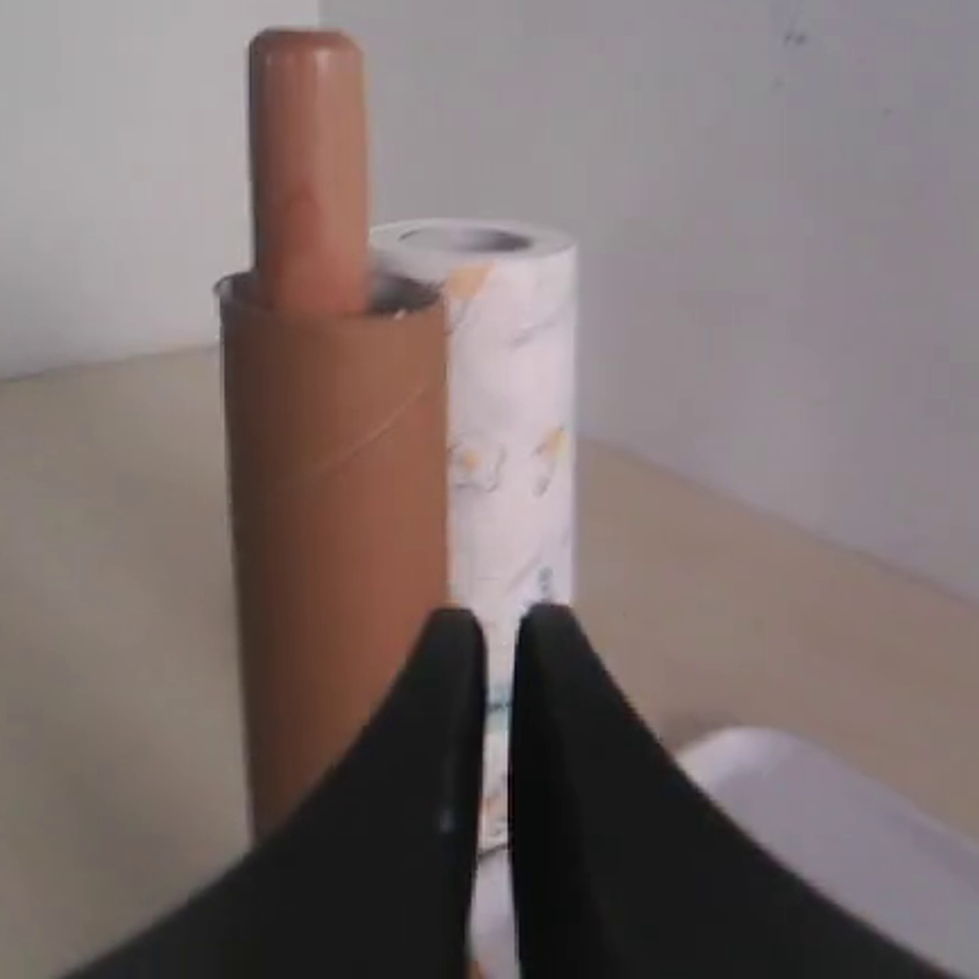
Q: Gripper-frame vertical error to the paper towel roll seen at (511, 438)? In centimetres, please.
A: Down by 8.5 centimetres
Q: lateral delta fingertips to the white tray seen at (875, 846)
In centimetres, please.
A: Right by 15.4 centimetres
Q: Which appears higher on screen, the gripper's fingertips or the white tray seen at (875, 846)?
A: The gripper's fingertips
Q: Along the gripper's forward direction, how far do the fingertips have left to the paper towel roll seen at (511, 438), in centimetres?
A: 26.7 centimetres
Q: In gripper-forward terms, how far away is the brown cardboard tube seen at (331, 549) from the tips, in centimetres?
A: 11.2 centimetres
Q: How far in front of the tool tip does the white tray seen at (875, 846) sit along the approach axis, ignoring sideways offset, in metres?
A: 0.266 metres
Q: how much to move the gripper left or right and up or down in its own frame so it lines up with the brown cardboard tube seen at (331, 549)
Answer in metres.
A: Left by 0.037 metres, then down by 0.044 metres
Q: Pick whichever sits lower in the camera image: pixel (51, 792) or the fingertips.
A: Pixel (51, 792)
